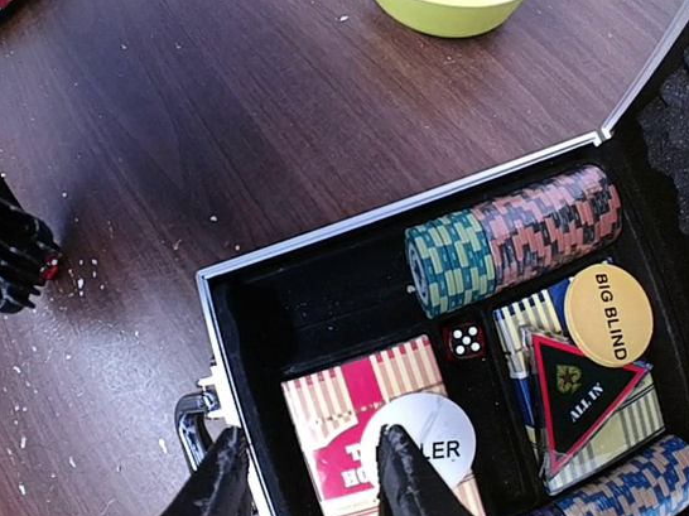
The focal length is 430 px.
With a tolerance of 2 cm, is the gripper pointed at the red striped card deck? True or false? false
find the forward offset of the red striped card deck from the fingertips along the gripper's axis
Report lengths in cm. 5.8 cm
